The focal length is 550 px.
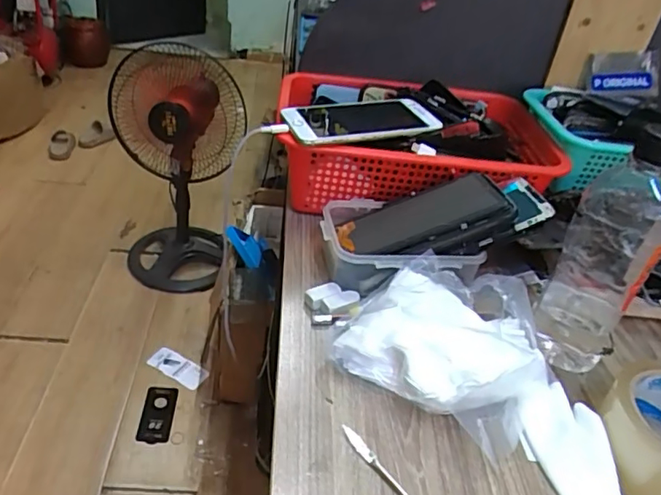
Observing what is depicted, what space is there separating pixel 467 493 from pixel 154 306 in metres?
1.283

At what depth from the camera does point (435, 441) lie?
38.4 cm

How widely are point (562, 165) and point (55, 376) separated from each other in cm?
121.4

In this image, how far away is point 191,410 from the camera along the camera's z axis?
1229mm

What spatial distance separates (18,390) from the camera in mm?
1244

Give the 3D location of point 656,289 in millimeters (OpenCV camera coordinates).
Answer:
(273, 35, 485)

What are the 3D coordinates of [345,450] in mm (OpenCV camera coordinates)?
(10, 136, 370)

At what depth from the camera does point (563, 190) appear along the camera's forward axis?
1.870 ft

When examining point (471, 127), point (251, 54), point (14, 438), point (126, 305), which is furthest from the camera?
point (251, 54)

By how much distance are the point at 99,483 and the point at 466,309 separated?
0.954m

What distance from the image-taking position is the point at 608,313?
1.502 feet

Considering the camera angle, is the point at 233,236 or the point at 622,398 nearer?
the point at 622,398

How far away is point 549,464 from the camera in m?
0.381

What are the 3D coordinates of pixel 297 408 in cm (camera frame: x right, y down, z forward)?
(-2.3, 11.4, 38.8)

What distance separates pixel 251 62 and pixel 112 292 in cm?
163.9

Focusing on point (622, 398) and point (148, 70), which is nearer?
point (622, 398)

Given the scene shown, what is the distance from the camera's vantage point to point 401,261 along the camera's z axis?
1.540 feet

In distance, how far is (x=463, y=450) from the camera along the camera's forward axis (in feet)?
1.248

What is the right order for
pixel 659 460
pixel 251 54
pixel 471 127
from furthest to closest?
pixel 251 54, pixel 471 127, pixel 659 460

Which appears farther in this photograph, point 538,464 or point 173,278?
point 173,278

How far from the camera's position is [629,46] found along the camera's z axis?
2.192 feet

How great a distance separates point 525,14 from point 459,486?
0.582m

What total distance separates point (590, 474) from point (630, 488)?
28 mm
